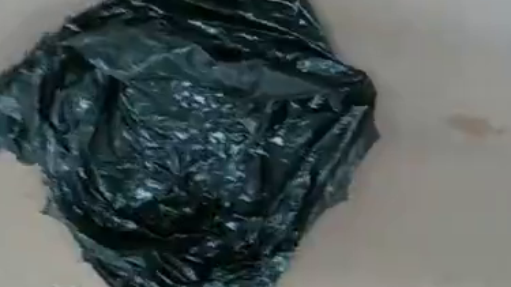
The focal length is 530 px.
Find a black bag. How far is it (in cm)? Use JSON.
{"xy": [192, 120], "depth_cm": 56.2}
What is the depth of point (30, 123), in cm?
54.0
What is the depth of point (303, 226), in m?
0.583
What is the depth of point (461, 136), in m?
0.601
